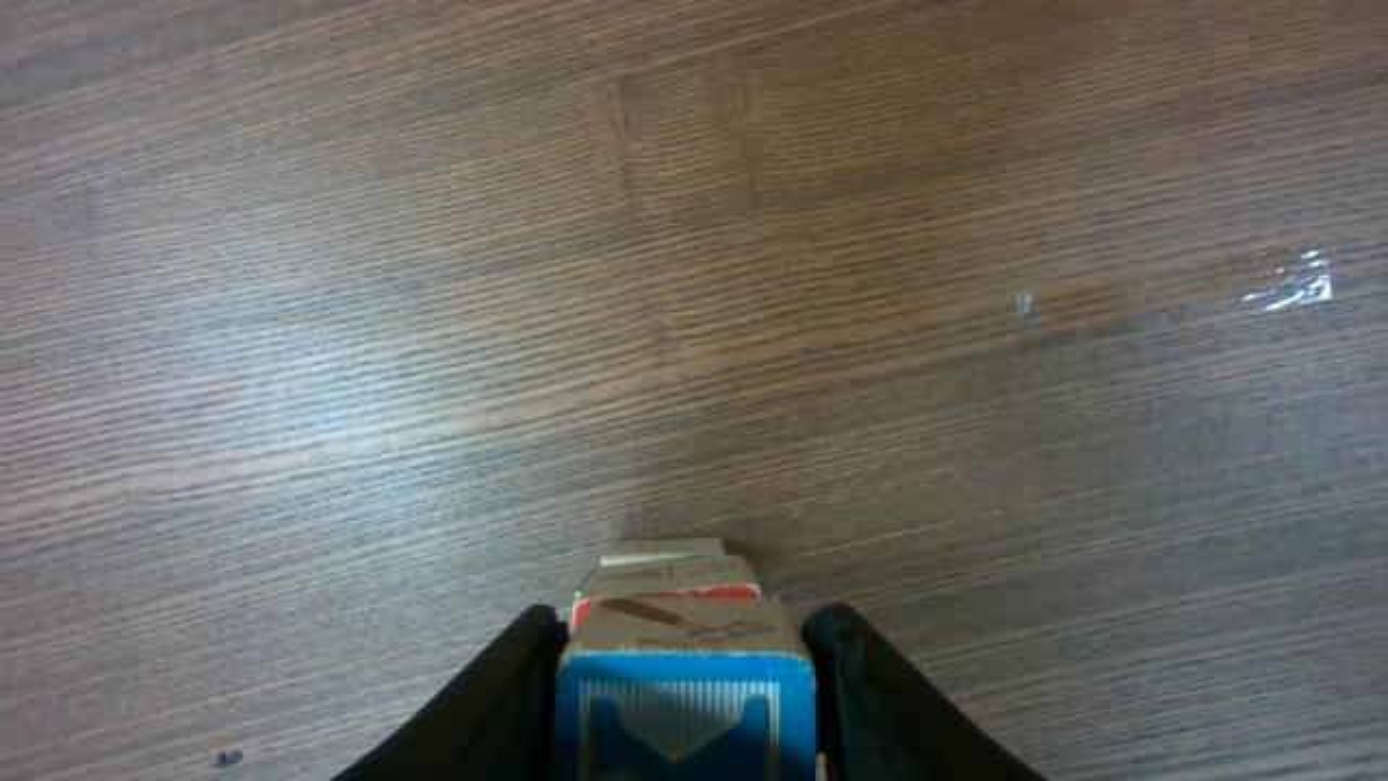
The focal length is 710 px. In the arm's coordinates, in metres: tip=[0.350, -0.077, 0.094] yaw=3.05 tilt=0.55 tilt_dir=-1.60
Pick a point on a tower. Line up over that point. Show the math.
Tower: at (684, 649)
Where the gripper would land: (687, 641)
Error right in the picture ~ 0.000 m
Error up in the picture ~ 0.004 m
Picture right, in the arm's axes = (cos(yaw), sin(yaw)) = (cos(3.05), sin(3.05)) = (-0.996, 0.091)
Picture up, in the arm's axes = (-sin(yaw), cos(yaw)) = (-0.091, -0.996)
Move = error right * picture right + error up * picture up = 0.000 * (-0.996, 0.091) + 0.004 * (-0.091, -0.996) = (0.000, -0.004) m
New position = tip + move = (0.350, -0.077) + (0.000, -0.004) = (0.350, -0.081) m
Length of the move = sqrt(0.000**2 + (-0.004)**2) = 0.004 m
Lined up before moving (within 0.02 m)? 0.004 < 0.02, so yes
